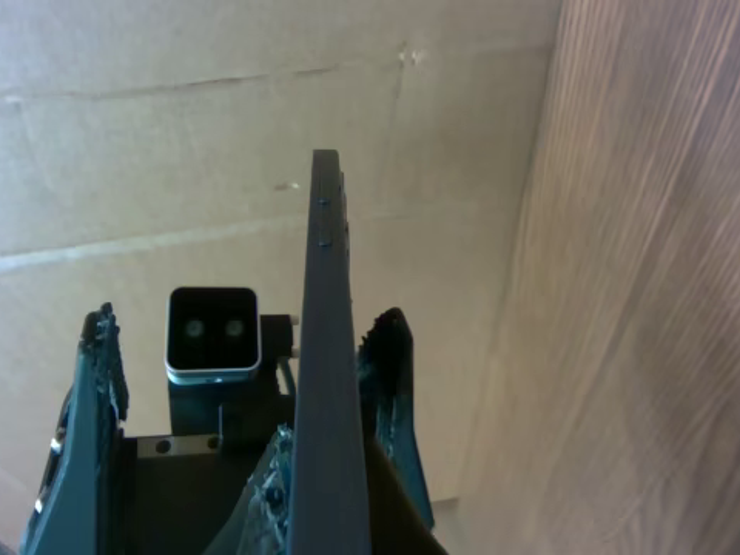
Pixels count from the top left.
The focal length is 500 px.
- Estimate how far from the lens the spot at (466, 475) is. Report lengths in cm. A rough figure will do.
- 89 cm, roughly.
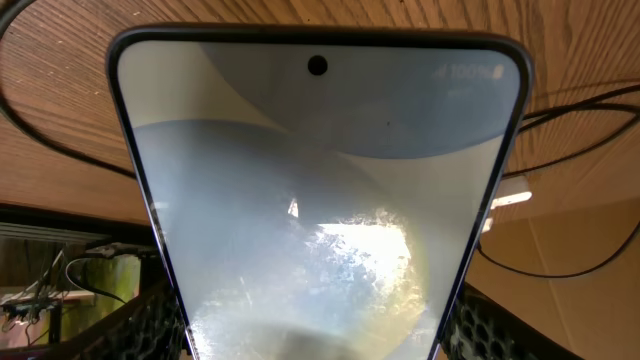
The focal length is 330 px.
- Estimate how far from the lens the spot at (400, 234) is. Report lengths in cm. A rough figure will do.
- 8 cm, roughly.
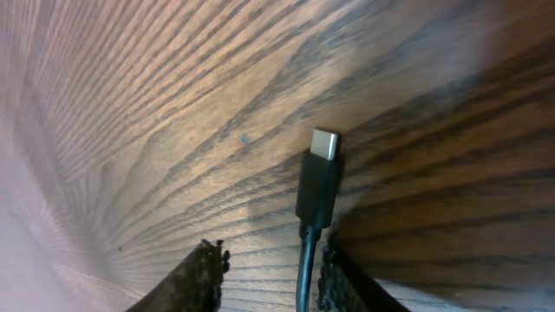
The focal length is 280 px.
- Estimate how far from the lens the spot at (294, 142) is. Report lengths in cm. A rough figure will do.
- 9 cm, roughly.
